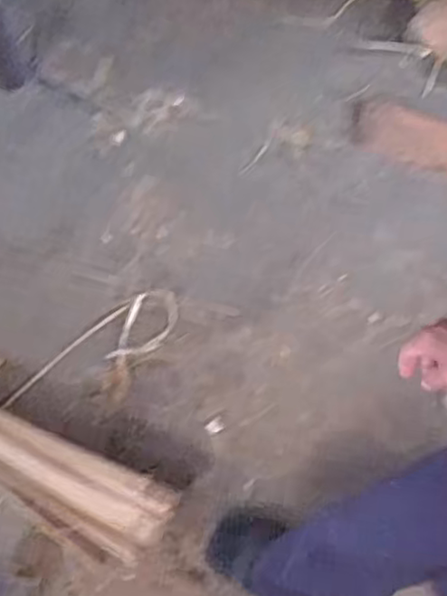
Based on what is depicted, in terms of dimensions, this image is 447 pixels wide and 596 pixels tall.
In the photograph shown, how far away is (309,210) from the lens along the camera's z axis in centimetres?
125.4

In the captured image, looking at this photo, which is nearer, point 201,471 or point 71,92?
point 201,471

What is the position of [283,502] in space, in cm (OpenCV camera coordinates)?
(9.9, 32.7, 110.6)

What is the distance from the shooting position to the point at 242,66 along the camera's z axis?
137.3cm

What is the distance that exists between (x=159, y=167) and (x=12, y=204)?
28.9 cm

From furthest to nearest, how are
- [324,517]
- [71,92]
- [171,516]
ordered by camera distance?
[71,92], [171,516], [324,517]

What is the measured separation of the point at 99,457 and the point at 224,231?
0.452 metres

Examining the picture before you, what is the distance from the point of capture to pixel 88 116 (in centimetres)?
135.0

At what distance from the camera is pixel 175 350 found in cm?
118.2

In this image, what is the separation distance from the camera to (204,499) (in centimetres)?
110.6

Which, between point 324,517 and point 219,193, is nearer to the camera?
point 324,517

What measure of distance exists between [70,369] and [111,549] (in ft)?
1.004

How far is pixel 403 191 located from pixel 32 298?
717mm

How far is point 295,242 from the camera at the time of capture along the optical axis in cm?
124.2

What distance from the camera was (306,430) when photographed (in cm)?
113.8

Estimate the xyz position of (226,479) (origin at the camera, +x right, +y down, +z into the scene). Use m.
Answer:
(0.007, 0.293, 1.117)

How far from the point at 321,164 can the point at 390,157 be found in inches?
5.34

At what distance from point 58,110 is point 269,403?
713mm

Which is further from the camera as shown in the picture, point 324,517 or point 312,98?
point 312,98

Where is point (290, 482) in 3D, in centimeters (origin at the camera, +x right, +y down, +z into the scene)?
(11.0, 29.8, 111.4)

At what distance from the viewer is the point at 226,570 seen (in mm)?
1076

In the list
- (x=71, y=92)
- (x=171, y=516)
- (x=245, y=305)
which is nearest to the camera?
(x=171, y=516)

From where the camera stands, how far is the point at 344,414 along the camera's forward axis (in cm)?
114.3
